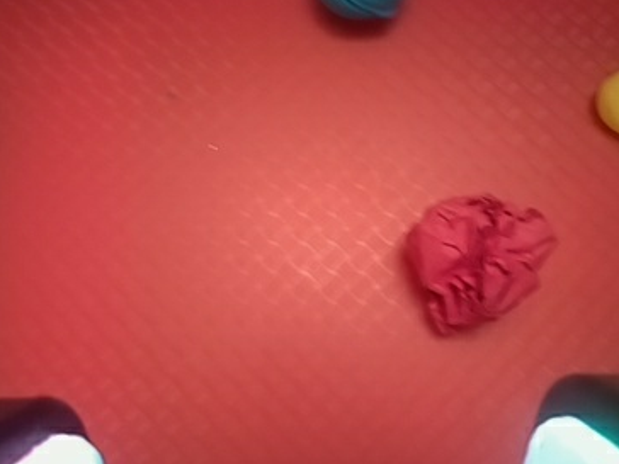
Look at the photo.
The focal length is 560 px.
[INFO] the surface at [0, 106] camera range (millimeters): 240
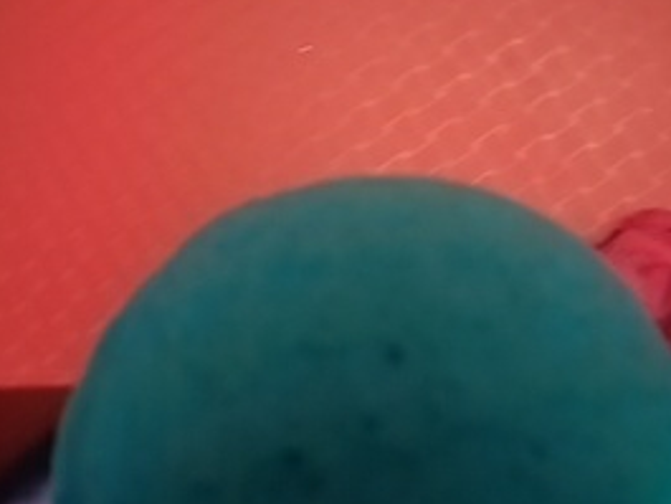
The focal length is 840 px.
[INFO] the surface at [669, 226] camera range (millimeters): 191
